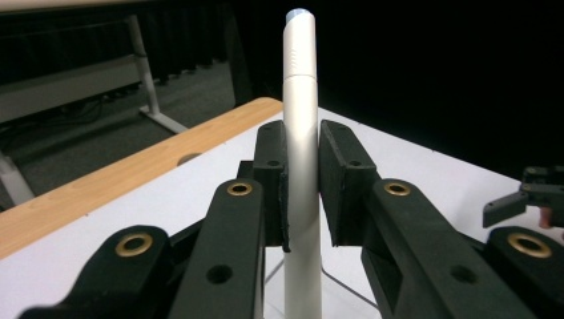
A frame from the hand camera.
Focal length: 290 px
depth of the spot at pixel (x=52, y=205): 0.352 meters.
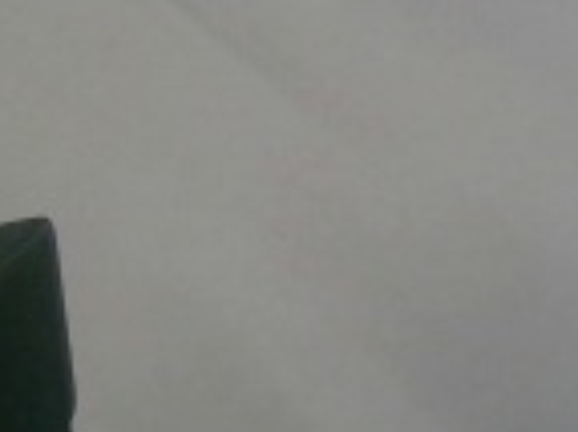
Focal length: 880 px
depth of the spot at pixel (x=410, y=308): 0.151 meters.
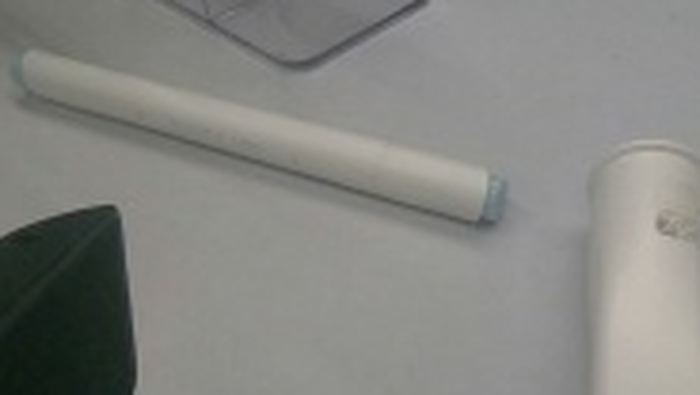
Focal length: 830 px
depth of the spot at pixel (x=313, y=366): 0.164 meters.
